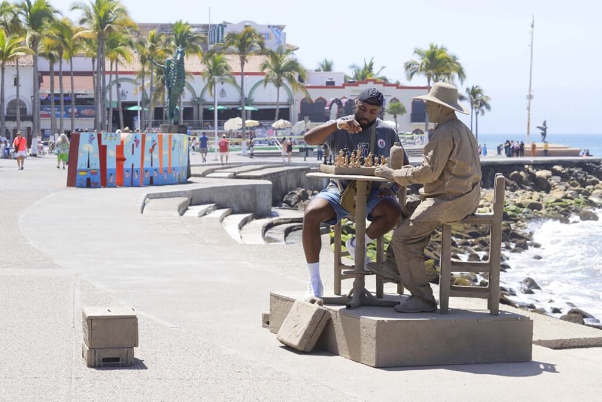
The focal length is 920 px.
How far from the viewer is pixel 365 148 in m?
7.25

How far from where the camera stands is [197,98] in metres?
79.8

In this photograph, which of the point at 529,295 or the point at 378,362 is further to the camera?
the point at 529,295

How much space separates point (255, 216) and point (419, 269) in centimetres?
1947

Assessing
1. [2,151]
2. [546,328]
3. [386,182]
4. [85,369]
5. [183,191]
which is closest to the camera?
[85,369]

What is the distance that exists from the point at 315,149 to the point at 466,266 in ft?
162

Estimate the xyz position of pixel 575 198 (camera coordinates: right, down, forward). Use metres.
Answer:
(14.37, -0.15, 48.16)

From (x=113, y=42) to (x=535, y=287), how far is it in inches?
2025

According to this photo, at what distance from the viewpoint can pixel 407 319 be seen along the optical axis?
6312 mm

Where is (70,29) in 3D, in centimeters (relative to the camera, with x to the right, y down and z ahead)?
(-1600, -1186, 6372)

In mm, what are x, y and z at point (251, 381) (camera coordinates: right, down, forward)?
(-312, 1135, 5777)

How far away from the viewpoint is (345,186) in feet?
23.5

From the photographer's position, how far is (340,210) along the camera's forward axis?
7117 mm

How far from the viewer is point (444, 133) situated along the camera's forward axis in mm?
6477

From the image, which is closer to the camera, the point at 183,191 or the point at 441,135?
the point at 441,135

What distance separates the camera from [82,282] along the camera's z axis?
9703mm

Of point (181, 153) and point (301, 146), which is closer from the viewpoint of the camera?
point (181, 153)

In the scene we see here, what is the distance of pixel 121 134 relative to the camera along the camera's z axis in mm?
25031

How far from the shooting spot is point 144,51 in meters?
73.6

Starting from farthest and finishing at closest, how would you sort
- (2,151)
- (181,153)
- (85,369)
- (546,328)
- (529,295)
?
1. (2,151)
2. (181,153)
3. (529,295)
4. (546,328)
5. (85,369)

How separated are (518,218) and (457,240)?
1107 centimetres

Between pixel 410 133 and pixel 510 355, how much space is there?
210ft

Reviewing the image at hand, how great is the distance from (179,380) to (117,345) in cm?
55
